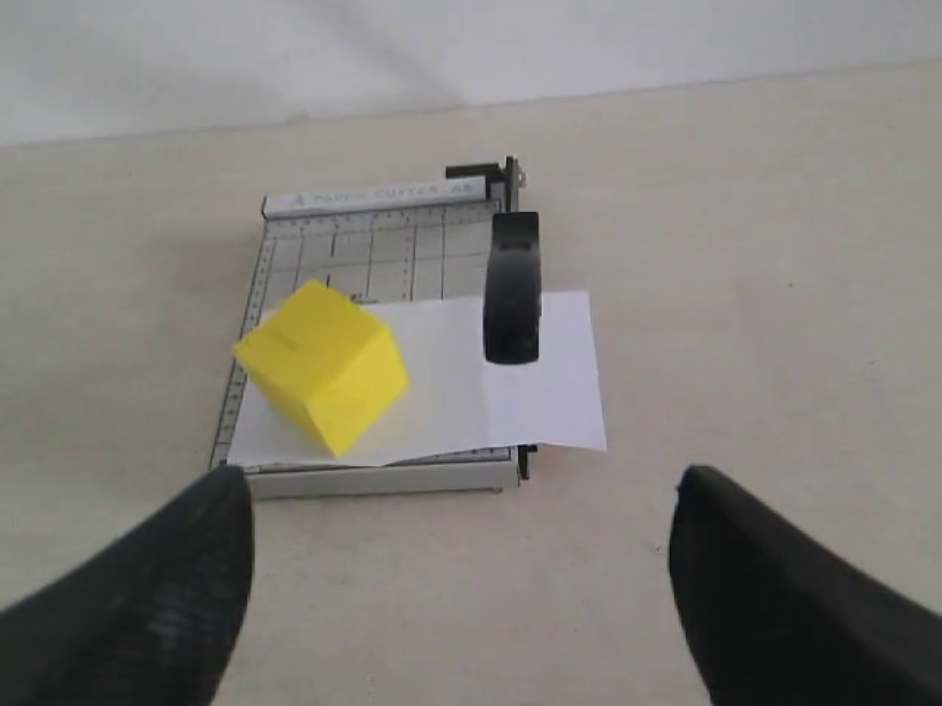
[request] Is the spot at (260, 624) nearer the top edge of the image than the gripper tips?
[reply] no
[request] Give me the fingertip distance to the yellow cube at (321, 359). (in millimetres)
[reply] 266 mm
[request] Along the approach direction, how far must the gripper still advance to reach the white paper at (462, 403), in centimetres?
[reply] 27.1 cm
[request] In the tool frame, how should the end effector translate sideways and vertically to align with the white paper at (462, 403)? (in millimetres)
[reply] 2 mm to the right and 113 mm down
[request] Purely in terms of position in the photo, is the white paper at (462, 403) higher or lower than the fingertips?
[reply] higher
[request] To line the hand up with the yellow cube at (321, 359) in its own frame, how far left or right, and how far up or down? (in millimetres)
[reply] 71 mm to the left and 75 mm down
